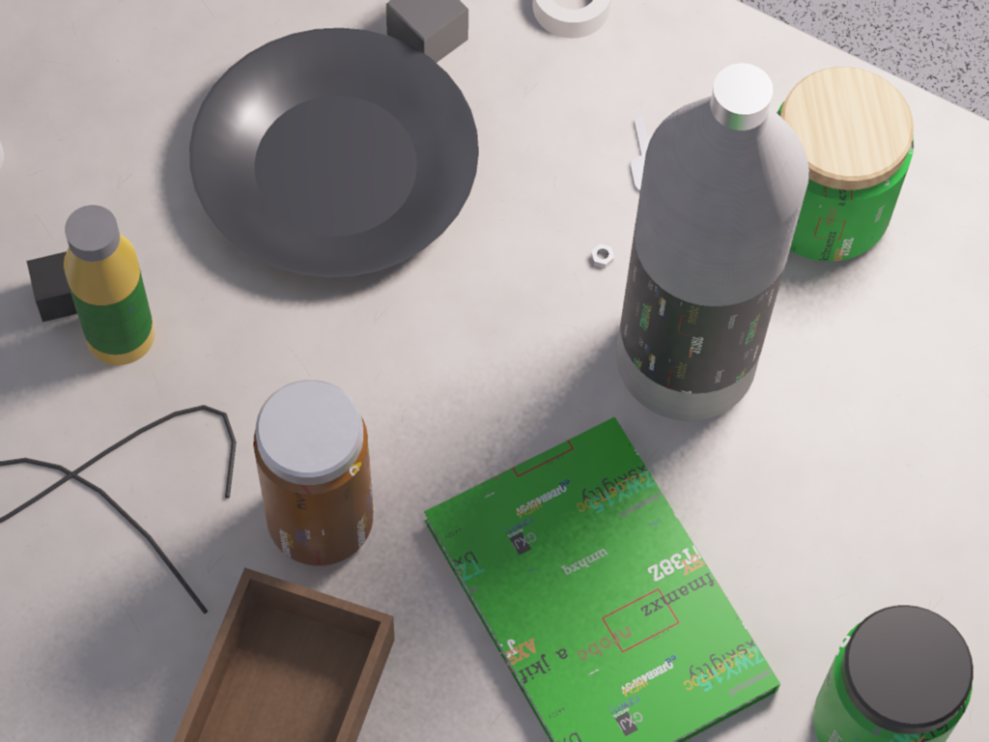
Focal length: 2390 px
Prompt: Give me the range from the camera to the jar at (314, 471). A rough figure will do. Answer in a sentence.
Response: In this image, the depth of the jar at (314, 471) is roughly 1.3 m.

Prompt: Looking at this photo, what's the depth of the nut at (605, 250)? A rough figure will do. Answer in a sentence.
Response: Relative to the camera, the nut at (605, 250) sits at a depth of 1.5 m.

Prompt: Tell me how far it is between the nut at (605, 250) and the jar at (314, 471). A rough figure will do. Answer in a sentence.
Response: The real-world distance between the nut at (605, 250) and the jar at (314, 471) is approximately 0.3 m.

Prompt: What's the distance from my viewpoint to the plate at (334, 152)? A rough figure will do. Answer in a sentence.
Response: The distance between the lens and the plate at (334, 152) is 1.5 m.

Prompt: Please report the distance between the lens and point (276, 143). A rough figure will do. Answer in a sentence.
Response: From the viewpoint of this photo, point (276, 143) is 1.5 m away.

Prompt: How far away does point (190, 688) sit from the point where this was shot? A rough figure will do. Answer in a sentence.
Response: The camera sees point (190, 688) at a depth of 1.4 m.

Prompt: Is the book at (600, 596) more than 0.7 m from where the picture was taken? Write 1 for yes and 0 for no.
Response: 1

